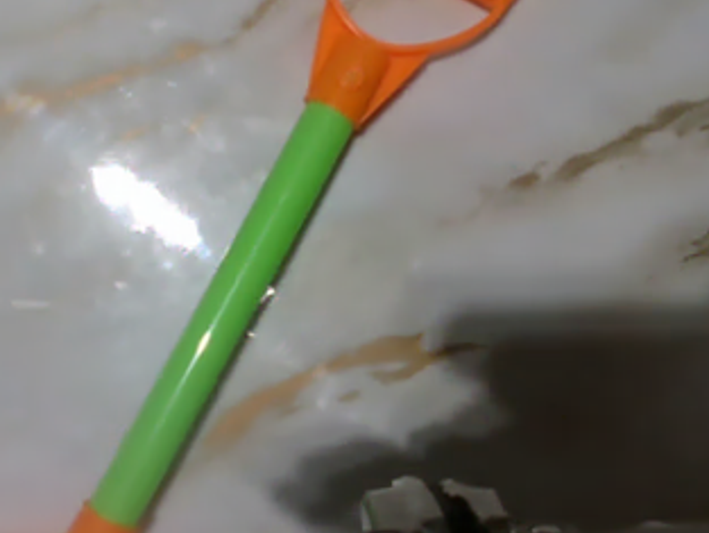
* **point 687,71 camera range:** 0.401 metres
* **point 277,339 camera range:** 0.388 metres
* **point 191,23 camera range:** 0.385 metres
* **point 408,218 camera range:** 0.392 metres
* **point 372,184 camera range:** 0.391 metres
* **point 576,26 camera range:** 0.397 metres
